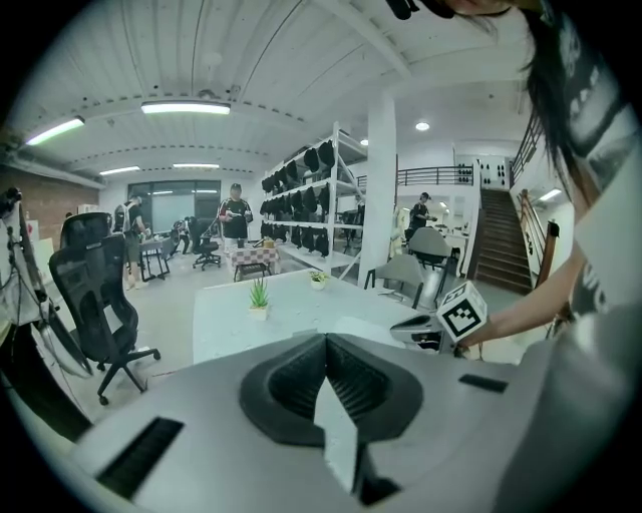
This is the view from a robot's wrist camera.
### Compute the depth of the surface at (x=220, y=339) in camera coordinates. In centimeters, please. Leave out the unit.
31.5

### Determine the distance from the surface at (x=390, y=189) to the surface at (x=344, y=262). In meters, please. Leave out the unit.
0.963

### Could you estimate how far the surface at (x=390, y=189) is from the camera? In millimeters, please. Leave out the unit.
1473

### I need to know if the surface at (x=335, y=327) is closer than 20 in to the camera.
Yes.

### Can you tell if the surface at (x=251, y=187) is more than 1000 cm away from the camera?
No.

